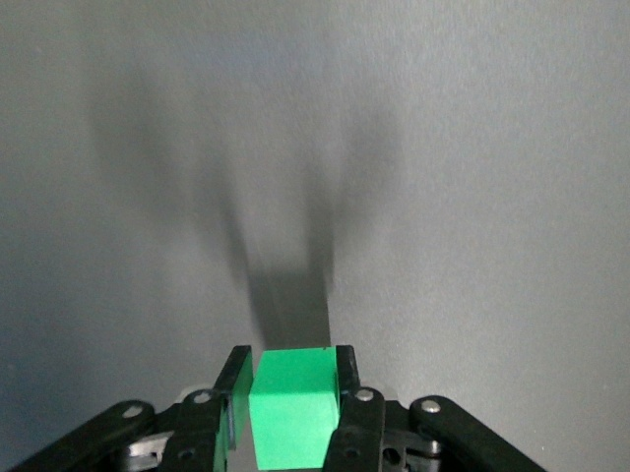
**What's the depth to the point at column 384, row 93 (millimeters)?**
Its depth is about 168 millimeters.

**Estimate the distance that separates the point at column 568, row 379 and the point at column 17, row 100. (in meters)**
Looks like 0.310 meters.

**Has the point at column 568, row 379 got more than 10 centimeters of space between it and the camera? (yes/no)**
Yes.

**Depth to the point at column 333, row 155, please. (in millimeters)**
177 millimeters from the camera.

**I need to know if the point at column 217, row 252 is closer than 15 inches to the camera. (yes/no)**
Yes.

